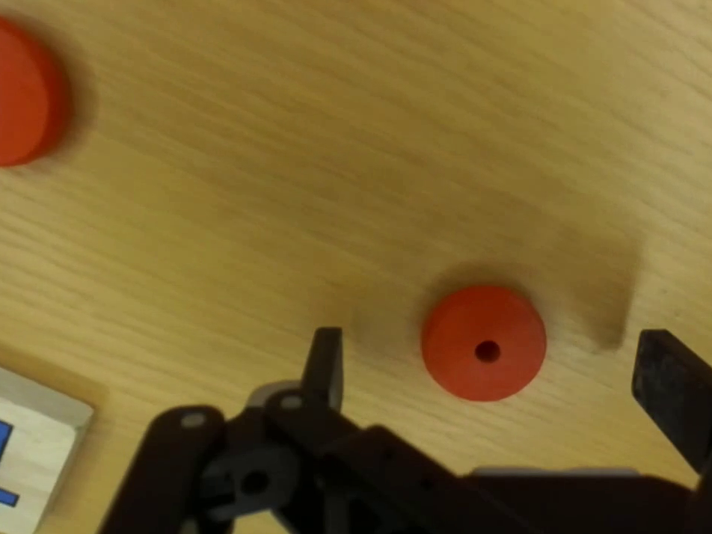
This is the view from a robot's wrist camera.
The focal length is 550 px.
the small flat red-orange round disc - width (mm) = 37
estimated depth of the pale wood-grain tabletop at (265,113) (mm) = 144
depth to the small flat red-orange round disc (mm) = 159
